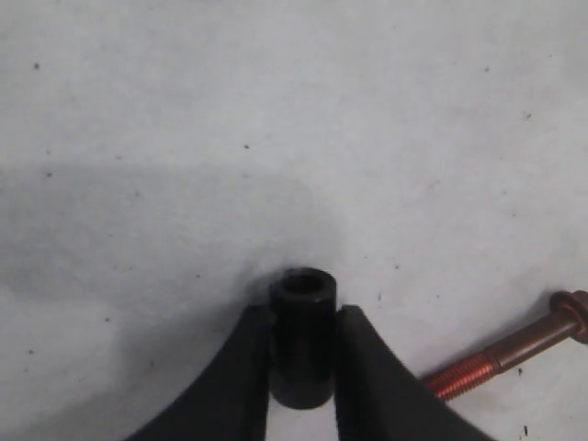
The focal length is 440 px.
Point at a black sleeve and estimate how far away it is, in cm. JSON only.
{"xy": [302, 349], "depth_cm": 10.6}
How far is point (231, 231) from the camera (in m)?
0.112
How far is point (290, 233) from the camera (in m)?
0.118
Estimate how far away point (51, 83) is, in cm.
8.8
